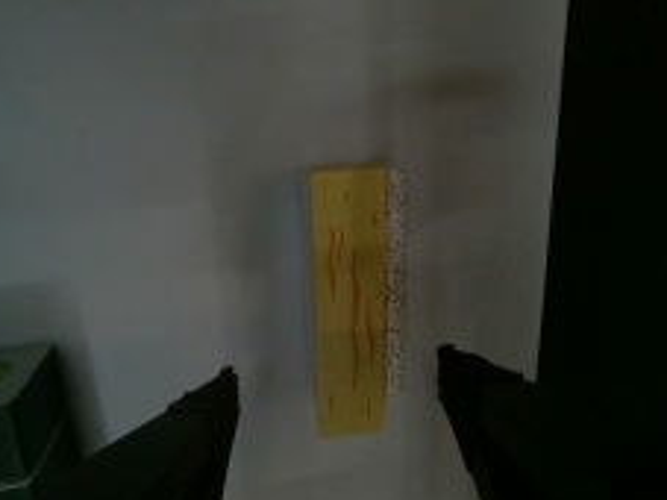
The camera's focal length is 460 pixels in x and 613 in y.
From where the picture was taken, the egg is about 164 mm away.
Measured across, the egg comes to 26 mm.
